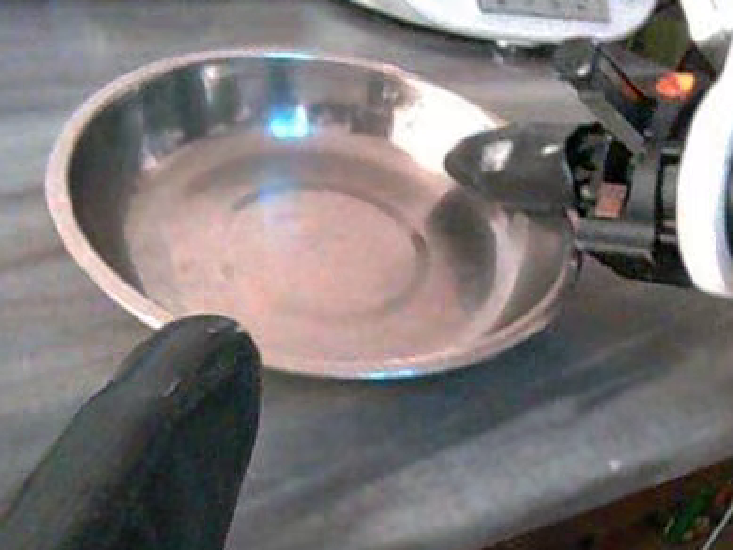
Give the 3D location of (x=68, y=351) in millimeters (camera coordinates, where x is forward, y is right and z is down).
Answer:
(218, -81, 21)

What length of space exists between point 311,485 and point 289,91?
0.191m

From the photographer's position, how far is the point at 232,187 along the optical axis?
0.301m

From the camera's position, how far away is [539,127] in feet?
0.905

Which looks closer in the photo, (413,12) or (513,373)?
(513,373)

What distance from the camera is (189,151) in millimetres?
307

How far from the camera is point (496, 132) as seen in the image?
29.2 centimetres

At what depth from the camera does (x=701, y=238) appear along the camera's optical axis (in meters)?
0.206

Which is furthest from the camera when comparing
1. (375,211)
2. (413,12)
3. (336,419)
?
(413,12)

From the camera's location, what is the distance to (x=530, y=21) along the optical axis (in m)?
0.573

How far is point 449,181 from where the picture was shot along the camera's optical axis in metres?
0.323

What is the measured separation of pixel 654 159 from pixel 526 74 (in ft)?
1.017

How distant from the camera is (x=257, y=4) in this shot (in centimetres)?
59.0

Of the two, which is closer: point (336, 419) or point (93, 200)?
point (336, 419)

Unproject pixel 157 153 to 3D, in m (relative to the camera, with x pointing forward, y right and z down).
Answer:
(0.298, -0.077, -0.045)

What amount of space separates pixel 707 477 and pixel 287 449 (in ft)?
0.402

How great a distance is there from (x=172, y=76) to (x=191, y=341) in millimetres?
236

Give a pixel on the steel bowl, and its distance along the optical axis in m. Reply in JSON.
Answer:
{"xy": [294, 208], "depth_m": 0.298}
